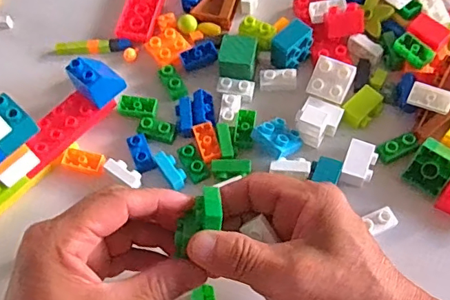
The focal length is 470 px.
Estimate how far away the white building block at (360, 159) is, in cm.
37.8
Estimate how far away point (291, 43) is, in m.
0.394
